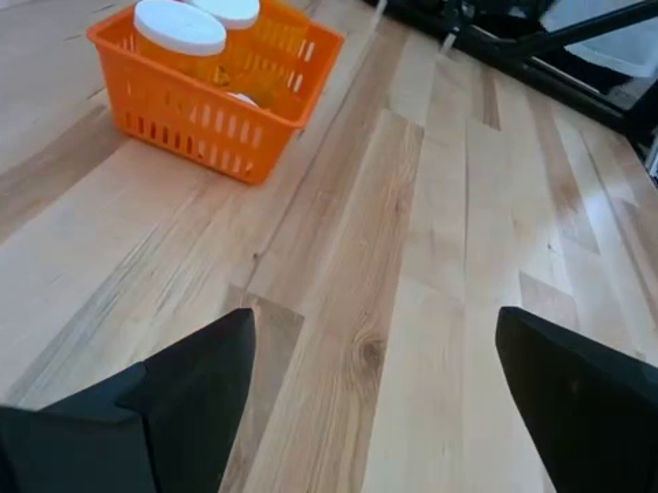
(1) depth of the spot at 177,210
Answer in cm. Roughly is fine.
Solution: About 23cm from the camera.
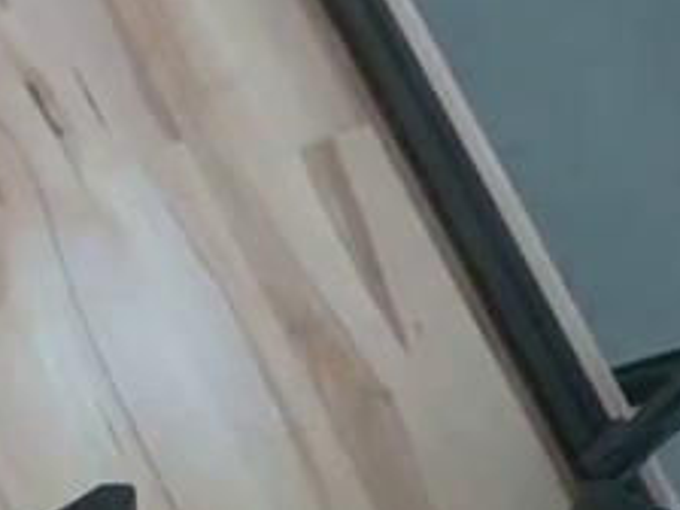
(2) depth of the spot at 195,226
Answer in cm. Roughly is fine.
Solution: About 44cm from the camera.
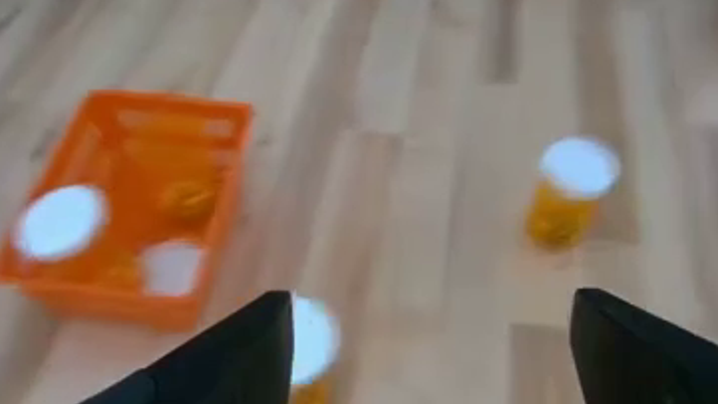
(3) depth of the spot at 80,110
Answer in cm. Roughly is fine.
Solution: About 41cm from the camera.
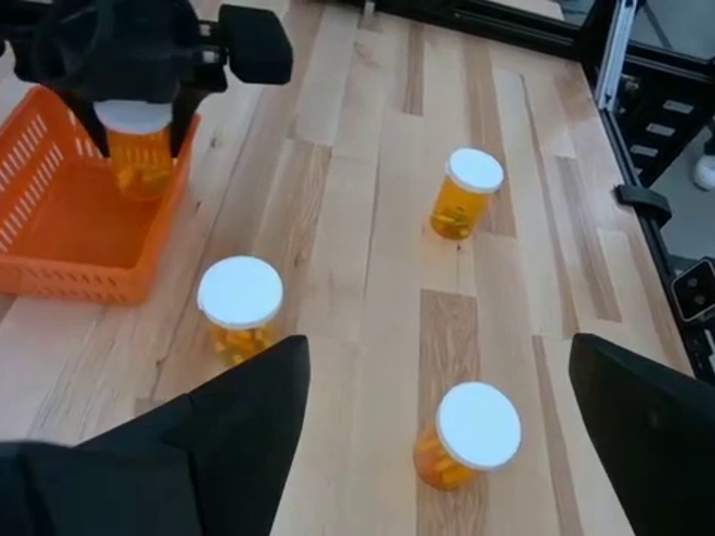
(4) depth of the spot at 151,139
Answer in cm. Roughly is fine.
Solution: About 33cm from the camera.
